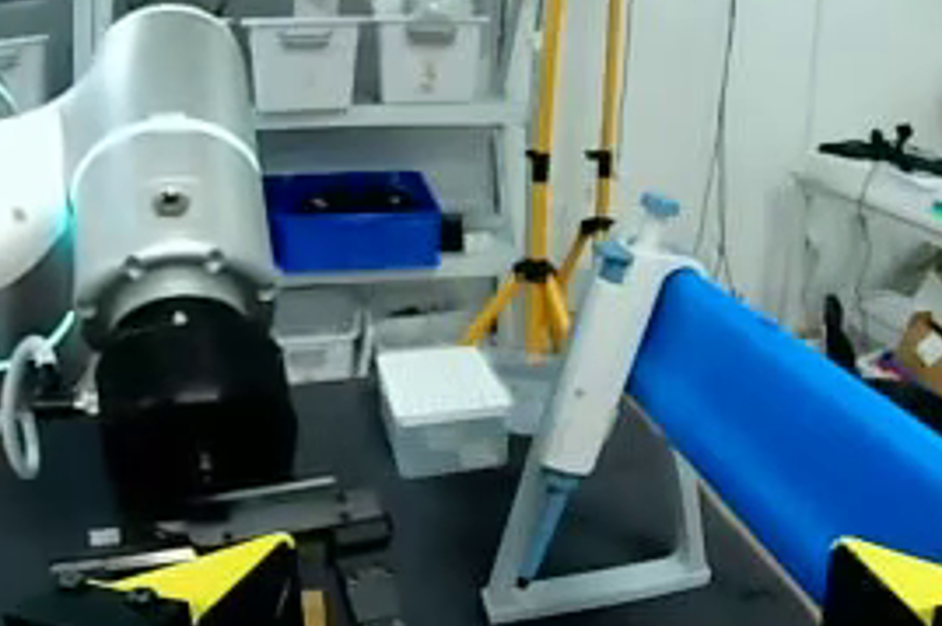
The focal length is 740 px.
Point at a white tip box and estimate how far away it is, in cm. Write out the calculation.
Location: (449, 400)
Endpoints: (383, 418), (507, 398)
Size in pixels = sqrt((507 - 383)^2 + (418 - 398)^2) = 126 px
Physical size: about 11.0 cm
Depth = focal length * physical size / size in pixels = 740 * 11.0 / 126 = 64.6 cm
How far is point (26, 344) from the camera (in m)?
0.263
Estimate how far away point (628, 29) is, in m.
2.446
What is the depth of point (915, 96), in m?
2.917
